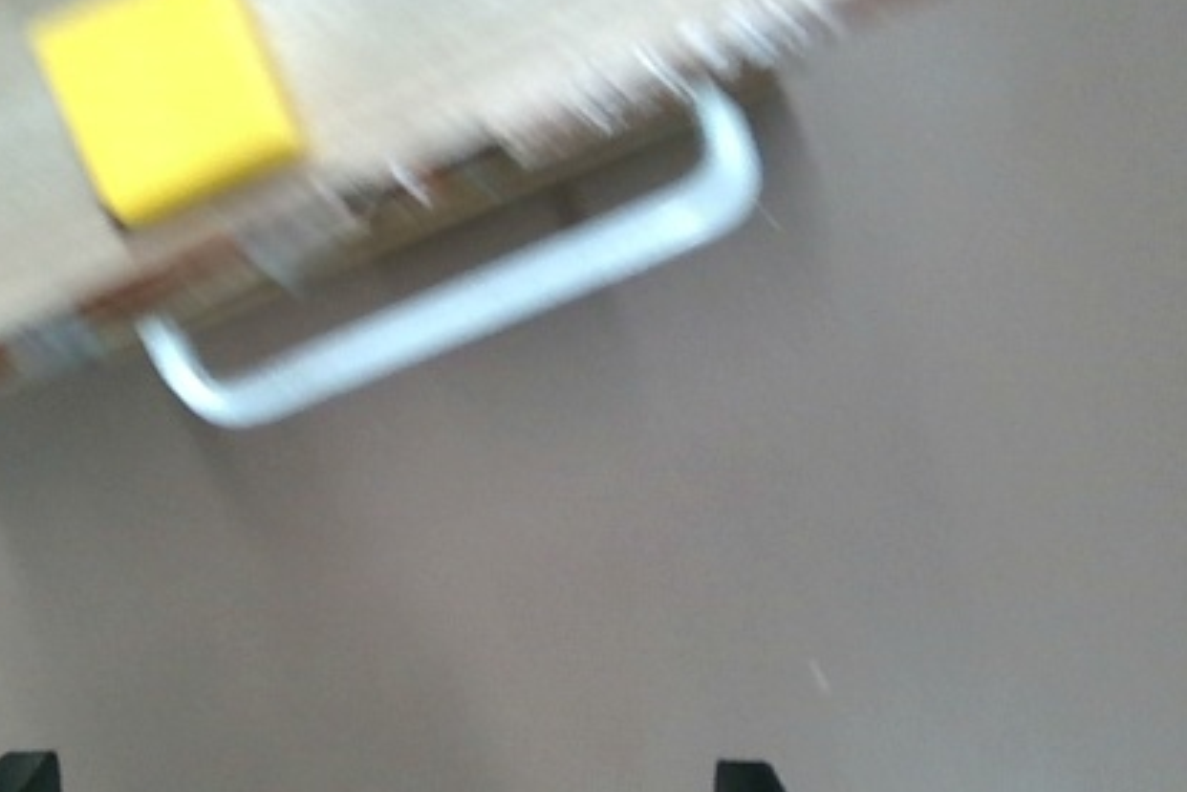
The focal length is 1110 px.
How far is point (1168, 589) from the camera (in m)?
0.451
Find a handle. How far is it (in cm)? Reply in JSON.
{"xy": [465, 308], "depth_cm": 28.8}
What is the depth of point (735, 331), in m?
0.444
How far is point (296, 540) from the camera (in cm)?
45.4
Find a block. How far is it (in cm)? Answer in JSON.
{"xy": [164, 87], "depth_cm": 26.5}
